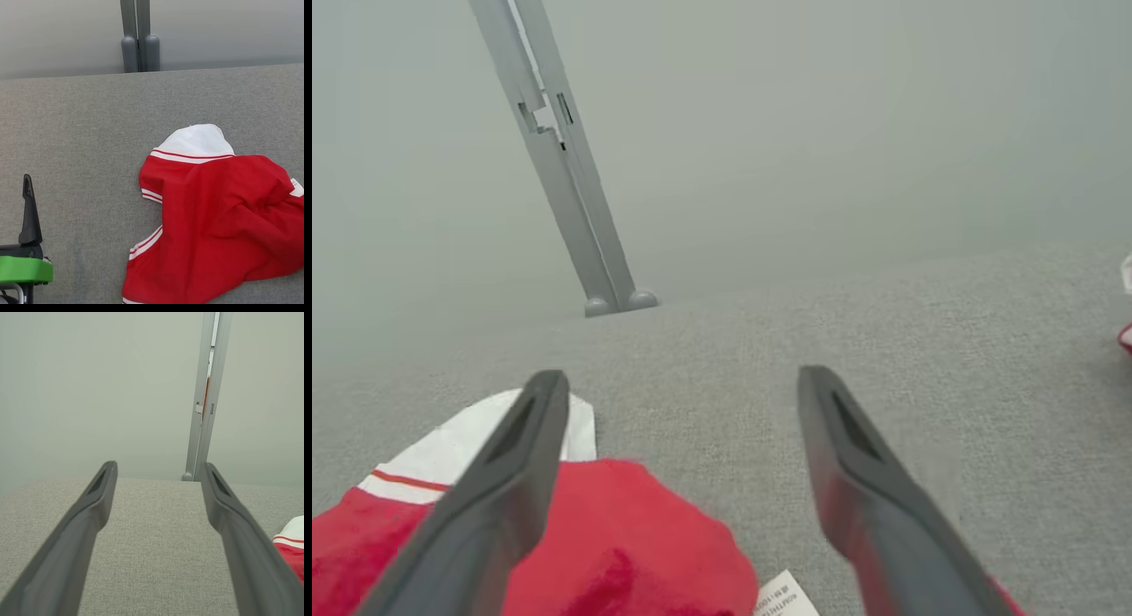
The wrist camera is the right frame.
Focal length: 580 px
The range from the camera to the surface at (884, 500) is 3.2 in.
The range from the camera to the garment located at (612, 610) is 6.8 in.
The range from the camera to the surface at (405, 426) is 14.5 in.
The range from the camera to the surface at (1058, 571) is 8.1 in.
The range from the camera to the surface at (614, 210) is 28.7 in.
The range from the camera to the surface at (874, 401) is 11.8 in.
